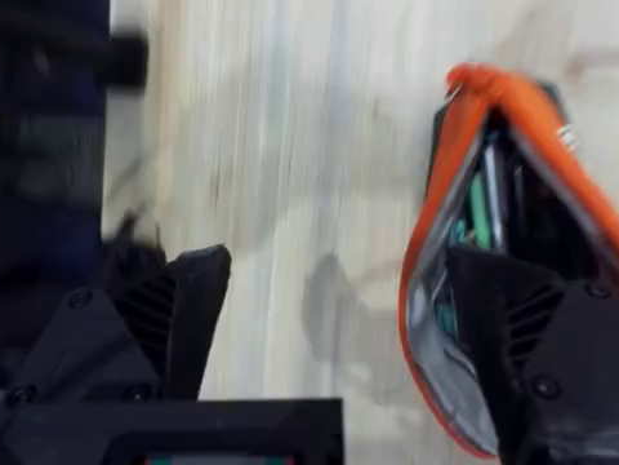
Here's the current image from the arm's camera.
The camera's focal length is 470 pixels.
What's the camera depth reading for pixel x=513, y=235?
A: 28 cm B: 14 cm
A: 28 cm
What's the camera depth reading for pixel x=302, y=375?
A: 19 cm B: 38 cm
B: 38 cm
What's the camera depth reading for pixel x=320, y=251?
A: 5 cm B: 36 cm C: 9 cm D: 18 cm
B: 36 cm
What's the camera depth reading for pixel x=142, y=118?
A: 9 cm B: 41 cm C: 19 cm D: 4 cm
B: 41 cm
